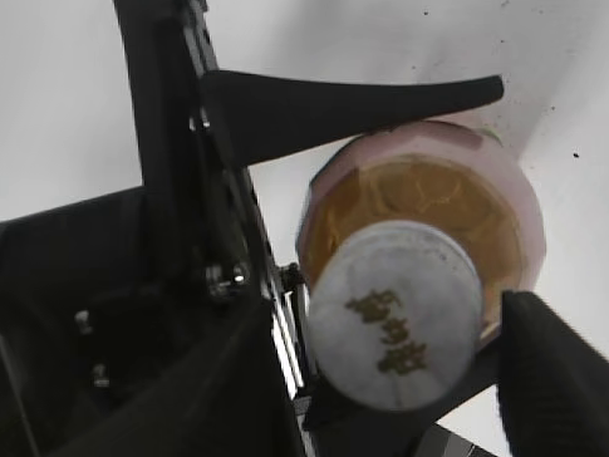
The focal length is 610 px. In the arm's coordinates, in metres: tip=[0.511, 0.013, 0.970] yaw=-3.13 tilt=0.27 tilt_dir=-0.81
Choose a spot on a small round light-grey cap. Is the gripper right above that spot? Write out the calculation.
Small round light-grey cap: at (393, 310)
Going straight down, the gripper lands at: (451, 179)
Offset right in the image ≈ 0.005 m (as if seen from straight overhead; perspective puts the point's pixel left of the landing spot)
Offset up in the image ≈ 0.019 m (as if seen from straight overhead; perspective puts the point's pixel below the landing spot)
Image right, in the arm's axes = (cos(yaw), sin(yaw)) = (cos(-3.13), sin(-3.13)) = (-1.000, -0.012)
Image up, in the arm's axes = (-sin(yaw), cos(yaw)) = (0.012, -1.000)
Move = offset right · image right + offset up · image up = 0.005 · (-1.000, -0.012) + 0.019 · (0.012, -1.000) = (-0.005, -0.019) m
Target = tip + move = (0.511, 0.013) + (-0.005, -0.019) = (0.506, -0.006) m
Distance to move = √((-0.005)² + (-0.019)²) = 0.01965 m
Lined up (within 0.02 m)? 0.01965 < 0.02, so yes
